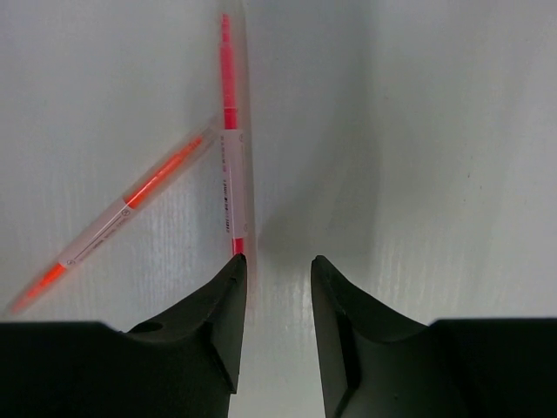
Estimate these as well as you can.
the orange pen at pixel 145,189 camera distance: 160 mm.
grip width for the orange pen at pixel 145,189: 11 mm.
